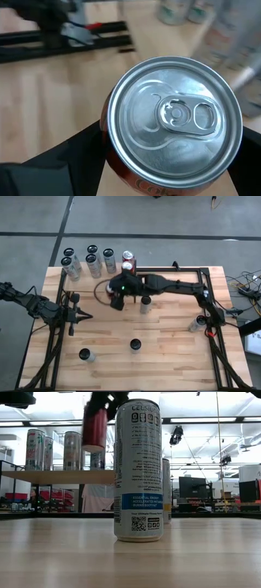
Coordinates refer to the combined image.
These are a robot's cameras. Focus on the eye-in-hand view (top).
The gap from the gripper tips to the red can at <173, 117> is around 4.2 cm.
